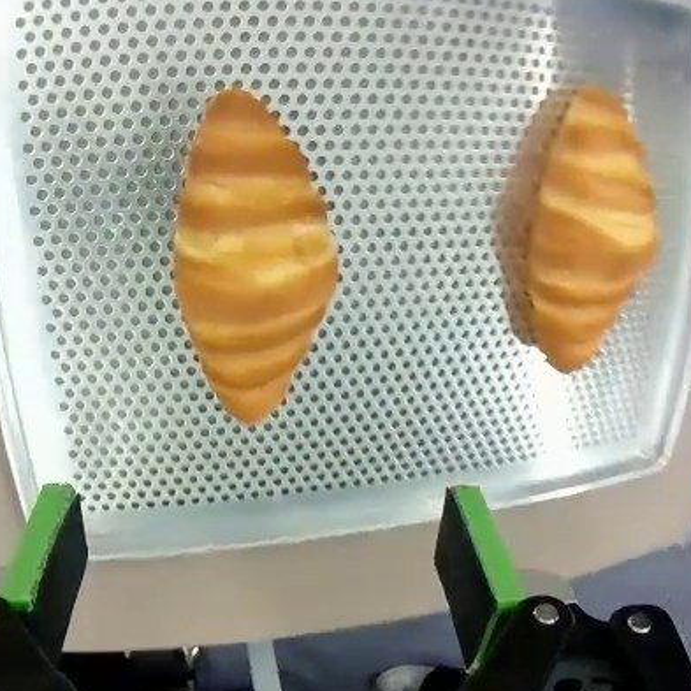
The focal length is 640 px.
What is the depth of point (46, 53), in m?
0.25
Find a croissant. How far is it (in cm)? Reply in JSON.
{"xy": [255, 261], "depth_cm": 24.6}
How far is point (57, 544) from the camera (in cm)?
11.1
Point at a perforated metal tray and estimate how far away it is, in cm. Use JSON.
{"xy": [408, 55], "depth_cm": 27.1}
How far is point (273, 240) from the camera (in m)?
0.25
